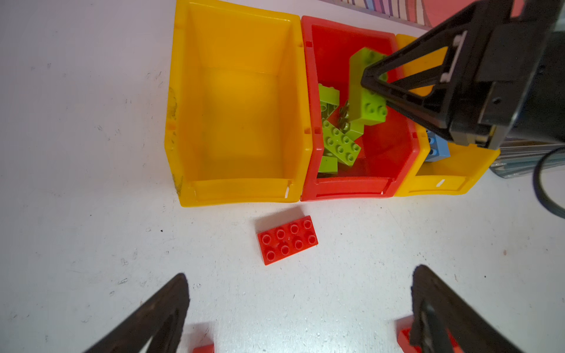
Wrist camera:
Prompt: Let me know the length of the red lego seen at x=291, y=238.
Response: I'd say 63 mm.

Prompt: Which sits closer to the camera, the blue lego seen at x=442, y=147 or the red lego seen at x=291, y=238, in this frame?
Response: Should be the red lego.

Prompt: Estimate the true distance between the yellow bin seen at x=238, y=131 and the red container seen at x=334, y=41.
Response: About 151 mm.

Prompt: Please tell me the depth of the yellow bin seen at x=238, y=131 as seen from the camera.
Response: Somewhere near 246 mm.

